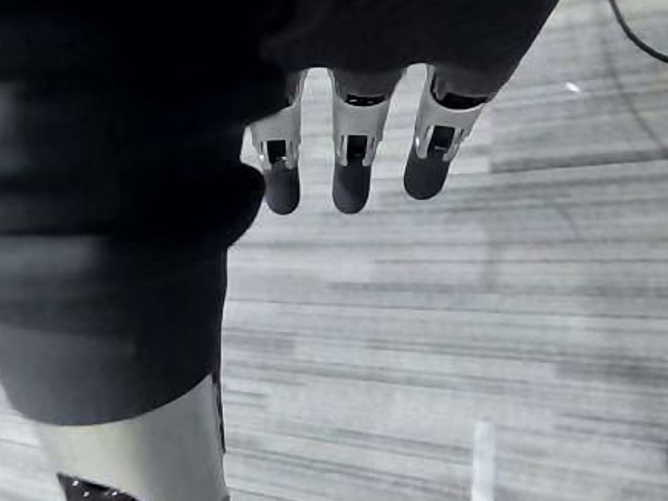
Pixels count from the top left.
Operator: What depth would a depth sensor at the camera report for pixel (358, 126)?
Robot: ~0.160 m.
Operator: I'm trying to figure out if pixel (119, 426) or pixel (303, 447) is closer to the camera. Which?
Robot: Pixel (119, 426).
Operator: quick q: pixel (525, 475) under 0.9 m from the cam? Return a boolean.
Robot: True
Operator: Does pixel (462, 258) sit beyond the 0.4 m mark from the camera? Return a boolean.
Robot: True
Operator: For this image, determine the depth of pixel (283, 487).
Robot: ~0.576 m.
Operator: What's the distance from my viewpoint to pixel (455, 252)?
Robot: ~0.610 m.
